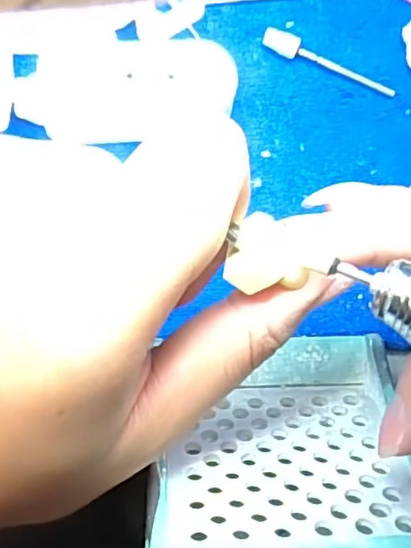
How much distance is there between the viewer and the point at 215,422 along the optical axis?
0.176 m

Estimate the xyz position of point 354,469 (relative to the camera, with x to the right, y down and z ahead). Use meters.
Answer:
(0.040, 0.053, 0.160)

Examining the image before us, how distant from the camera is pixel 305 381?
19.3 cm

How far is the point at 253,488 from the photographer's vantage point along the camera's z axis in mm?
153

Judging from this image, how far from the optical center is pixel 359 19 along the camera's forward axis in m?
0.232

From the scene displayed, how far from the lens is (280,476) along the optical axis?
15.7 centimetres

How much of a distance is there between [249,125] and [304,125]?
0.064 ft

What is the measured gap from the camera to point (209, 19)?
0.750 ft

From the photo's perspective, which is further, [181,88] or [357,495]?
[181,88]

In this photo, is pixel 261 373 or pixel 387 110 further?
pixel 387 110

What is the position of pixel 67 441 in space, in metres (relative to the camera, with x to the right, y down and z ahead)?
(-0.026, 0.032, 0.115)

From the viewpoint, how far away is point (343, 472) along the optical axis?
0.159m

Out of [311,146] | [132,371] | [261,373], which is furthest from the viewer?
[311,146]

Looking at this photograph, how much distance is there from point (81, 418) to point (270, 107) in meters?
0.144

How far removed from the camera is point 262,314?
0.431ft

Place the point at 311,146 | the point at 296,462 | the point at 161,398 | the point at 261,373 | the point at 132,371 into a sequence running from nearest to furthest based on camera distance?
the point at 132,371 < the point at 161,398 < the point at 296,462 < the point at 261,373 < the point at 311,146

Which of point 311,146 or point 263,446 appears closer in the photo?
point 263,446

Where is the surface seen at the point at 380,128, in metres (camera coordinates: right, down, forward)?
(0.061, -0.050, 0.221)

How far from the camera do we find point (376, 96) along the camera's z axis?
224 mm

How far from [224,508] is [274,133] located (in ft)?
0.422
